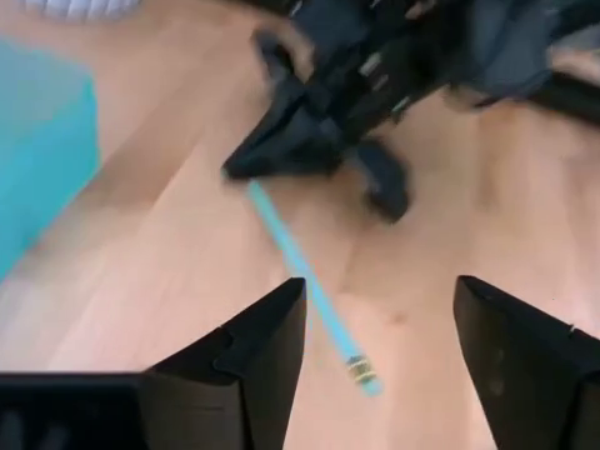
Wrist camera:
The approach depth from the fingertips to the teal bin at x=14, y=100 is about 19.3 cm.
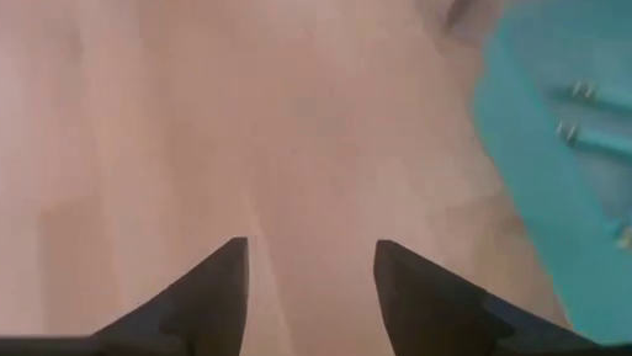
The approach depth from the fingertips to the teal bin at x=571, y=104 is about 14.8 cm.
